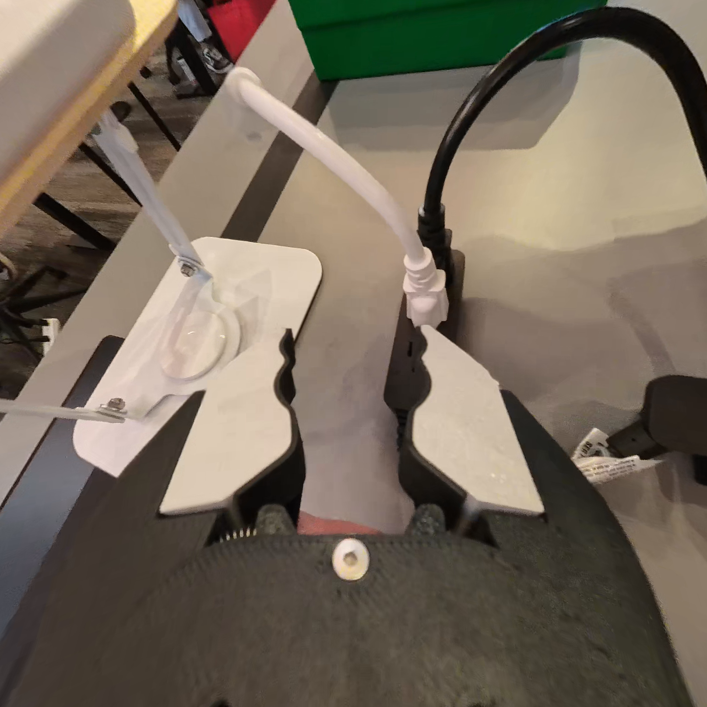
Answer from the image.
Tell me which of the spot at 289,129 and the spot at 54,253 sits nearer to the lens.
Answer: the spot at 289,129
I'd like the distance from the camera to the spot at 391,68.
Answer: 33.2 cm
Which is farther out, the spot at 696,346 or the spot at 431,263?
Answer: the spot at 696,346
Please identify which of the spot at 427,209 and the spot at 547,182 is nearest the camera.
Answer: the spot at 427,209
